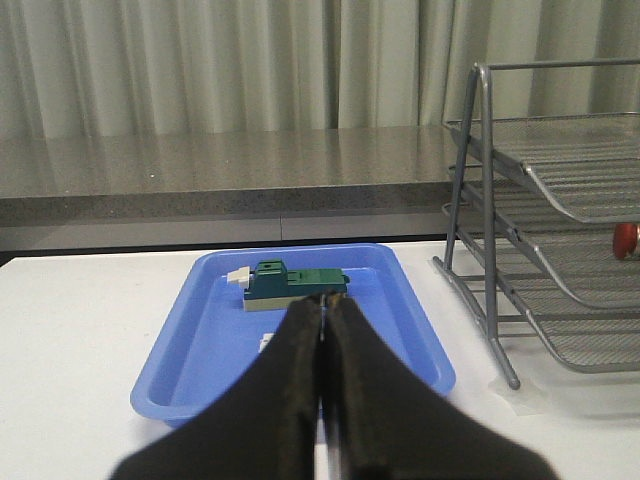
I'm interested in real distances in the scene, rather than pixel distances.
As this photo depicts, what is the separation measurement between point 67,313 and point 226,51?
2.722 feet

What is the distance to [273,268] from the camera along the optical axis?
567 millimetres

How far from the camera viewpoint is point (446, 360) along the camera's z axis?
1.368 ft

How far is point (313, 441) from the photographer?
0.266ft

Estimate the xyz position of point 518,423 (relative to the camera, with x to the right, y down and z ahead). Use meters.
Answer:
(0.156, 0.162, 0.390)

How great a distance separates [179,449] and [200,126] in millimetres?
1290

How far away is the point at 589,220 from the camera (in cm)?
36.3

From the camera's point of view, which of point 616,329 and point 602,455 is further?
point 616,329

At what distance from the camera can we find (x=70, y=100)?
1.277 m

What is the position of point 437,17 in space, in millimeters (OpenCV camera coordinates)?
(280, -480, 1183)

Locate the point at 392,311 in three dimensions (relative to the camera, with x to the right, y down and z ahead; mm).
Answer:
(80, 105, 549)

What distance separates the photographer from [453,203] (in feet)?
1.916

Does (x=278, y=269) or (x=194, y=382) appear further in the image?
(x=278, y=269)

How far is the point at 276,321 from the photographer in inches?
21.40

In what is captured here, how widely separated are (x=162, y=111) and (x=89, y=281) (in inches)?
27.75

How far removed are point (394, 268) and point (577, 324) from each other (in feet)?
0.663

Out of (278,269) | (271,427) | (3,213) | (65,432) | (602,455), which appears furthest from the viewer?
(3,213)

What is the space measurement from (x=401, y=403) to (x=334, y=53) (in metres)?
1.238

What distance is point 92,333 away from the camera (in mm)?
541

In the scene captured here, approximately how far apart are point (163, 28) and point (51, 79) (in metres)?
0.314

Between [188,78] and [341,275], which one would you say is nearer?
[341,275]

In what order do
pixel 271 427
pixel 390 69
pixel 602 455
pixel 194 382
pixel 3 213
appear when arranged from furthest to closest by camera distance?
1. pixel 390 69
2. pixel 3 213
3. pixel 194 382
4. pixel 602 455
5. pixel 271 427

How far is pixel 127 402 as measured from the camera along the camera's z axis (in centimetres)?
43.1
